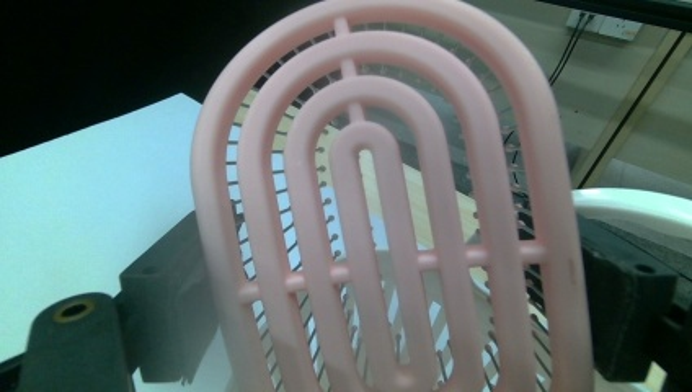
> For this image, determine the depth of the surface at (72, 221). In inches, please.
10.4 inches.
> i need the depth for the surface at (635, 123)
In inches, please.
41.6 inches.
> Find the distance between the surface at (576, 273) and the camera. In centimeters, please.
6.3 centimeters.
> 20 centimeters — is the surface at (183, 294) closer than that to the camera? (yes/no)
Yes.
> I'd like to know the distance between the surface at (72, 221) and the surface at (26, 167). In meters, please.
0.096 meters.
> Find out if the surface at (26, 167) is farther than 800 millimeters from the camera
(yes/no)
No.
